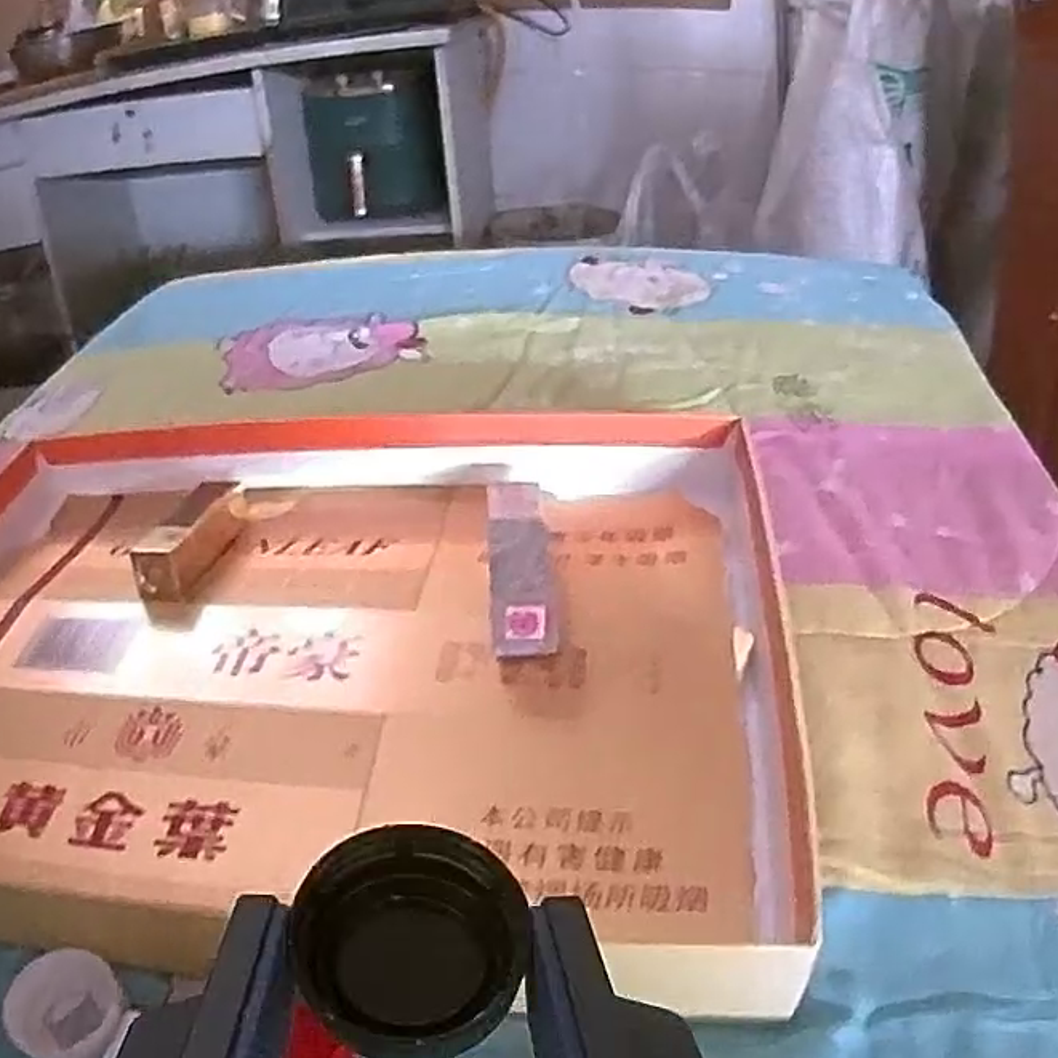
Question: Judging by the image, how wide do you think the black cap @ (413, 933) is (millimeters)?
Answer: 31 mm or so.

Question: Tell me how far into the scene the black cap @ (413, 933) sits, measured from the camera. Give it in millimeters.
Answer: Depth: 122 mm.

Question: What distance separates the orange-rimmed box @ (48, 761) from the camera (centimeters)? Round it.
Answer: That's 29 cm.

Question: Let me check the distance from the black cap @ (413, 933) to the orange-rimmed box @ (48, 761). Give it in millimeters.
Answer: It comes to 200 mm.

